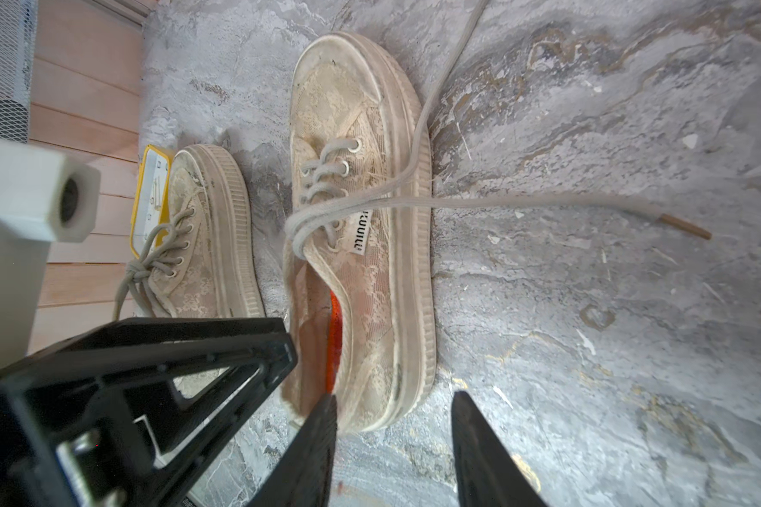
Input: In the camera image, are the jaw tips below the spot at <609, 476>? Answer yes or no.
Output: No.
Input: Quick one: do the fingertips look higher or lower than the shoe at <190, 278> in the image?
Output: Lower.
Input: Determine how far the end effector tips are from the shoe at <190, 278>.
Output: 255mm.
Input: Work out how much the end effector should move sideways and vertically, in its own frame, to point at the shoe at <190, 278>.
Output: 191mm left, then 56mm down.
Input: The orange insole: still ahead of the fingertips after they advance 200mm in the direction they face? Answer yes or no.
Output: No.
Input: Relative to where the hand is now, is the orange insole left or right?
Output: Left.
